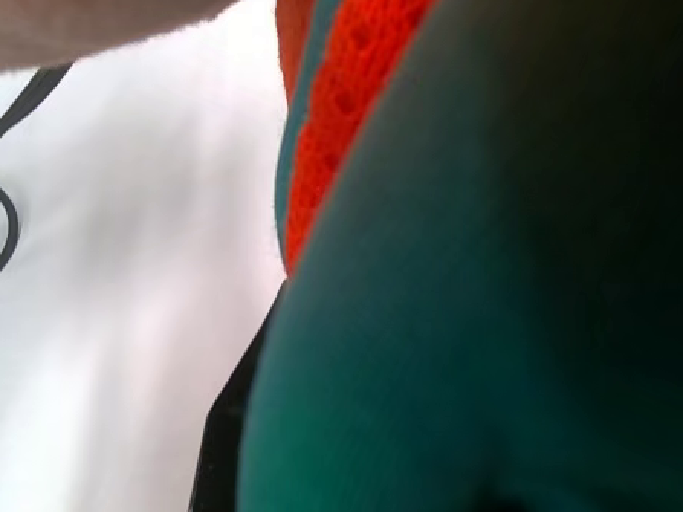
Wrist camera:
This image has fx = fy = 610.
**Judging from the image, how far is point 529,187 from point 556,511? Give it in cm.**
3.4cm.

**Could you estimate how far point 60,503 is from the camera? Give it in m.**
0.238m.

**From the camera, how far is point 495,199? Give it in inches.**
2.1in.

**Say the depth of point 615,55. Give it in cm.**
5.0cm.

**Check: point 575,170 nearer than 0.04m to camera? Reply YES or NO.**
NO.

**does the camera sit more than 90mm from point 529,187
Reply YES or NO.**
NO.

